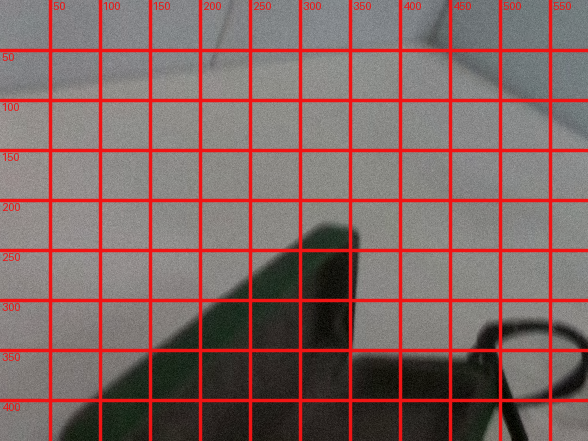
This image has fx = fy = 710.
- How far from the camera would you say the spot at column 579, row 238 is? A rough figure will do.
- 54 cm from the camera.
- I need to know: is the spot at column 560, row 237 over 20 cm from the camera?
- yes
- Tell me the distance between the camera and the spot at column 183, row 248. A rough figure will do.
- Roughly 35 cm from the viewpoint.
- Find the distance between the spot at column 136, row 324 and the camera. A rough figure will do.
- Close to 30 cm.
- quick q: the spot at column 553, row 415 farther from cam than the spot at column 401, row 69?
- no
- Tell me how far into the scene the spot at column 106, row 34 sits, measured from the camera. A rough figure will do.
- 42 cm from the camera.
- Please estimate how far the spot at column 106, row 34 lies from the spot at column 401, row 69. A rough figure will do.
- roughly 36 cm
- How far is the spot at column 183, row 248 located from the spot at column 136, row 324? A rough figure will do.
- My estimate is 6 cm.
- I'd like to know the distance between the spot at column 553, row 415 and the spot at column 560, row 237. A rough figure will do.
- roughly 20 cm
